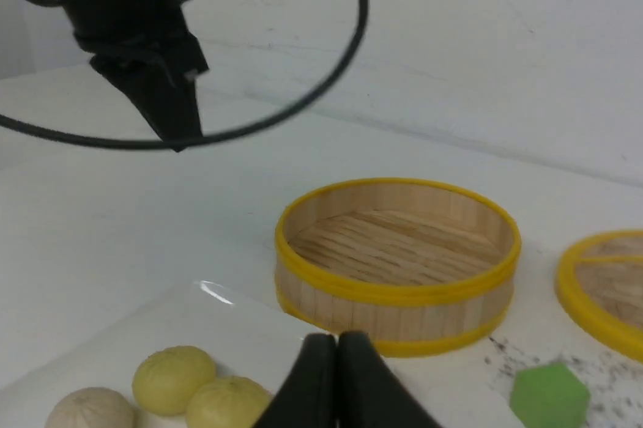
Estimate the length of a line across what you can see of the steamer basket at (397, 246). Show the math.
Real size ≈ 19.7 cm
Edges: (276, 249), (512, 283)
Size in the image = sqrt((512 - 276)^2 + (283 - 249)^2) = 238 px
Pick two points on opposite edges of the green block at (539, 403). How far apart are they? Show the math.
Real size ≈ 5.0 cm
Edges: (514, 412), (586, 388)
Size in the image = sqrt((586 - 514)^2 + (412 - 388)^2) = 76 px
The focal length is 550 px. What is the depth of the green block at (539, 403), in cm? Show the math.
Depth = focal length * real size / size in the image = 550 * 5.0 / 76 = 36.2 cm
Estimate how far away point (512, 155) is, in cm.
84.3
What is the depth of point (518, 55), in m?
0.788
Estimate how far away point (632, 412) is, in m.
0.390
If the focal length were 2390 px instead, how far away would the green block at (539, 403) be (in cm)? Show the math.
Depth = focal length * real size / size in the image = 2390 * 5.0 / 76 = 157.2 cm
